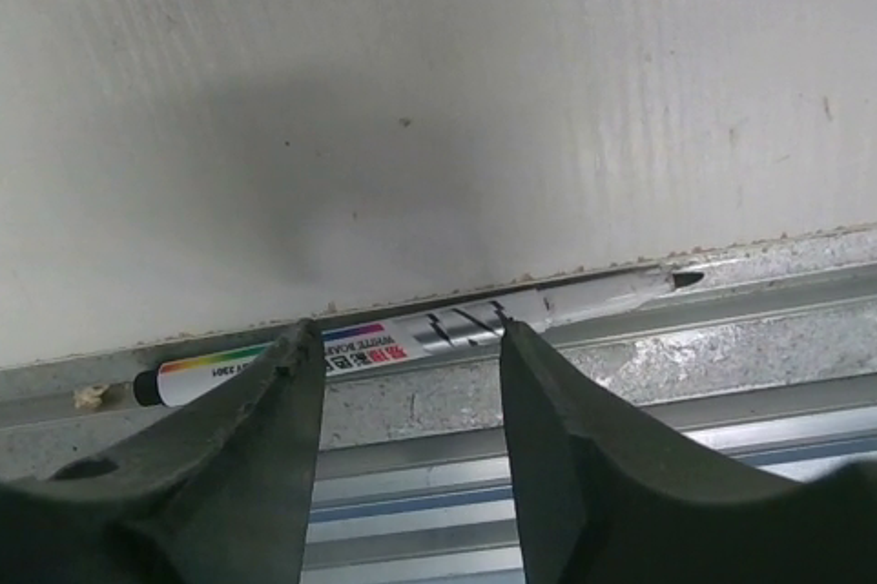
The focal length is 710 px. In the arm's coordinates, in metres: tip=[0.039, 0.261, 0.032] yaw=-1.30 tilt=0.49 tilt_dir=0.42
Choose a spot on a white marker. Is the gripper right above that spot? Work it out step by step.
White marker: pixel (423, 334)
Where the gripper would land: (419, 308)
Gap right in the image ~ 0.002 m
Gap up in the image ~ -0.006 m
Image right, in the arm's axes = (cos(yaw), sin(yaw)) = (cos(-1.30), sin(-1.30)) = (0.267, -0.964)
Image up, in the arm's axes = (-sin(yaw), cos(yaw)) = (0.964, 0.267)
Move = gap right * image right + gap up * image up = 0.002 * (0.267, -0.964) + (-0.006) * (0.964, 0.267) = (-0.005, -0.004) m
Goal = tip + move = (0.039, 0.261) + (-0.005, -0.004) = (0.034, 0.257) m
Distance to move = sqrt((-0.005)**2 + (-0.004)**2) = 0.006 m
Lined up (within 0.02 m)? 0.006 < 0.02, so yes
